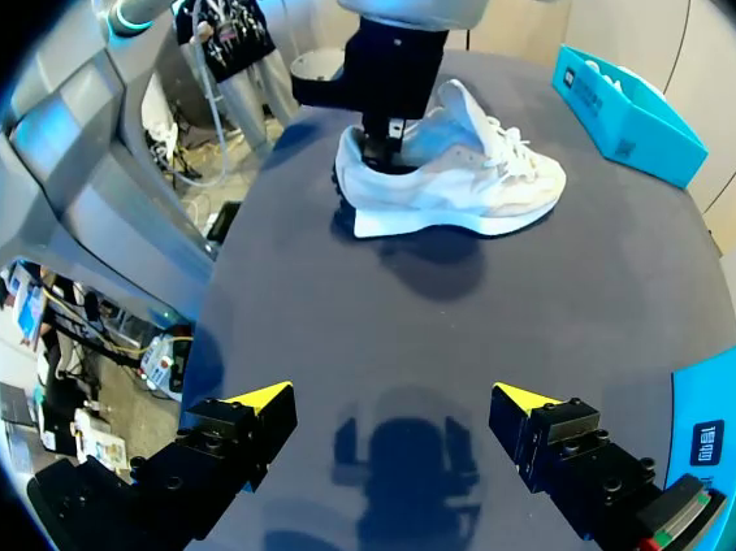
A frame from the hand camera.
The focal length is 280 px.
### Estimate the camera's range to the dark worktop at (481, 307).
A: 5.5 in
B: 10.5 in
B

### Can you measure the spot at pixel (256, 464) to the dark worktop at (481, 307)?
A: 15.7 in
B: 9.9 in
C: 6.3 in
B

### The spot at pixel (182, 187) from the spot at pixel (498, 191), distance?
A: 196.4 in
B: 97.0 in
B

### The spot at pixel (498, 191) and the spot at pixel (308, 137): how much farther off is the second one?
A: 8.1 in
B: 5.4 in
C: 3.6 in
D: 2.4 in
A

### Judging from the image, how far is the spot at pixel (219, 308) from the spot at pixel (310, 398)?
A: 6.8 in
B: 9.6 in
A

